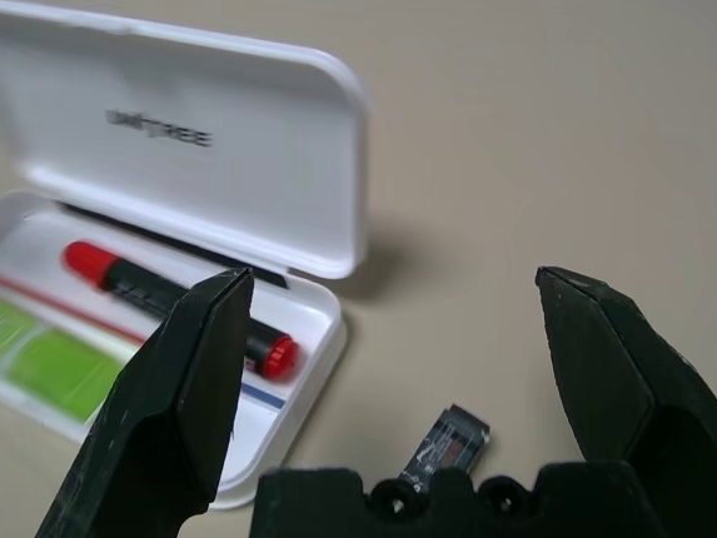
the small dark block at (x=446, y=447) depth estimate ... 15.7 centimetres
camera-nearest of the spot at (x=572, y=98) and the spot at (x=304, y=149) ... The spot at (x=304, y=149)
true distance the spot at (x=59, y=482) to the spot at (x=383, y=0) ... 39.5 centimetres
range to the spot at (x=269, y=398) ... 17.7 centimetres
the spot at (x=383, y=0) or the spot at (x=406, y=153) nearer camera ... The spot at (x=406, y=153)
